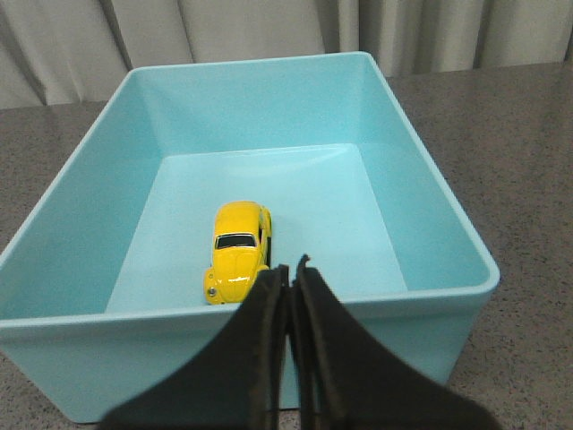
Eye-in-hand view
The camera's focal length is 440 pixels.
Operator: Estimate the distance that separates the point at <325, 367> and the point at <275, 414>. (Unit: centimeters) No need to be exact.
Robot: Straight line: 2 cm.
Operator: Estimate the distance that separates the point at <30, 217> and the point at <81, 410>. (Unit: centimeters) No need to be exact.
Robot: Straight line: 11 cm.
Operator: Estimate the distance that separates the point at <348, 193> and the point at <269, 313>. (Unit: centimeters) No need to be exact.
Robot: Straight line: 33 cm.
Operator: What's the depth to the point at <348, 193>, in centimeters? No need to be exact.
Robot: It's about 42 cm away.
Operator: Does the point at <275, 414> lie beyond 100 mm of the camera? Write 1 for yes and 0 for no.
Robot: 0
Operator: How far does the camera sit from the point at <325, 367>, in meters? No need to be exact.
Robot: 0.07 m from the camera.
